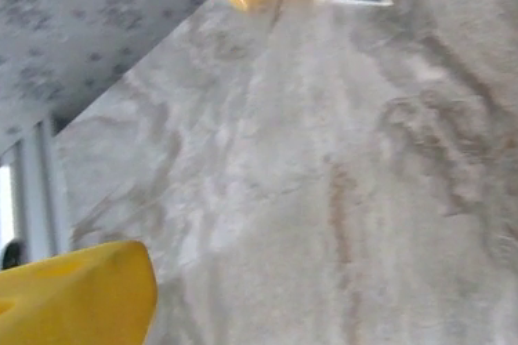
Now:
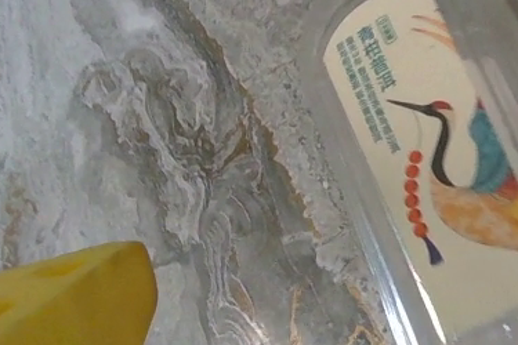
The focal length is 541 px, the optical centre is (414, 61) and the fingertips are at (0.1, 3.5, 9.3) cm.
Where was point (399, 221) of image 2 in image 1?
out of view
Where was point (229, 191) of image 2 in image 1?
[501, 170]
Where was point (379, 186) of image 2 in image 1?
out of view
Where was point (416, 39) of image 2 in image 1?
out of view
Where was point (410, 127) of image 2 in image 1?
out of view
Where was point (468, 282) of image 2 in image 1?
out of view
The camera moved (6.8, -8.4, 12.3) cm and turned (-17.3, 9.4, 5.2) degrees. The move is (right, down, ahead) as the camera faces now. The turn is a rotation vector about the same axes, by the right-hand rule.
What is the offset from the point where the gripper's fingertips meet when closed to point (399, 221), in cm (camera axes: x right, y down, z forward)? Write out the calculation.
Same point in image 1: out of view, so can't triangulate
Depth by eye ≈ 11.4 cm
Right of the camera = (x − centre x) × depth / focal length = (399 − 414) × 11.4 / 541 = -0.3 cm
Down from the camera = (y − centre y) × depth / focal length = (221 − 61) × 11.4 / 541 = 3.4 cm
From the fingertips = (right, down, depth) − fingertips = (-0.3, 3.4, 11.4) − (0.1, 3.5, 9.3) = (-0.4, -0.1, 2.1) cm
Between the fingers? no
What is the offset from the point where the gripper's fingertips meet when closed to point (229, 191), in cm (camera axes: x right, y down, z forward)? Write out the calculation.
Same point in image 1: (501, 170)
Lens distortion: small
Without the rotation = (501, 170) rotated by (17.3, -9.4, -5.2) degrees = (412, 0)
Disparity in y = 0 − 191 = -191 px
Pixels from centre = 0 − 61 = -61 px
Depth = (focal length × move down − pixels from centre × move ahead) / disparity = (541 × (-8.4) − (-61) × 12.3) / (-191) = (-4544.4 − (-750.3)) / (-191) = -3794.1 / (-191) = 19.9 cm
Right of the camera = (x − centre x) × depth / focal length = (229 − 414) × 19.9 / 541 = -6.8 cm
Down from the camera = (y − centre y) × depth / focal length = (191 − 61) × 19.9 / 541 = 4.8 cm
From the fingertips = (right, down, depth) − fingertips = (-6.8, 4.8, 19.9) − (0.1, 3.5, 9.3) = (-6.9, 1.3, 10.6) cm
Between the fingers? no
